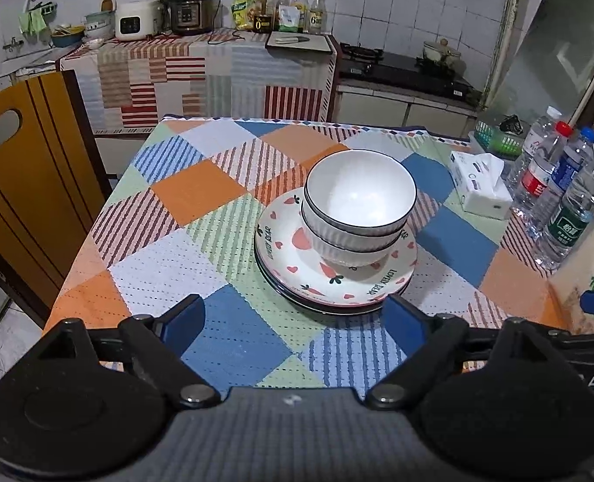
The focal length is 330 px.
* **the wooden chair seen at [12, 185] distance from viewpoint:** 40.4 centimetres.
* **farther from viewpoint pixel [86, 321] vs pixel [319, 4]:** Pixel [319, 4].
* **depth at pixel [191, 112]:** 134.7 centimetres.
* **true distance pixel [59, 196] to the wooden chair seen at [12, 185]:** 13.6 centimetres.
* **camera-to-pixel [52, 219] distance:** 52.3 centimetres.
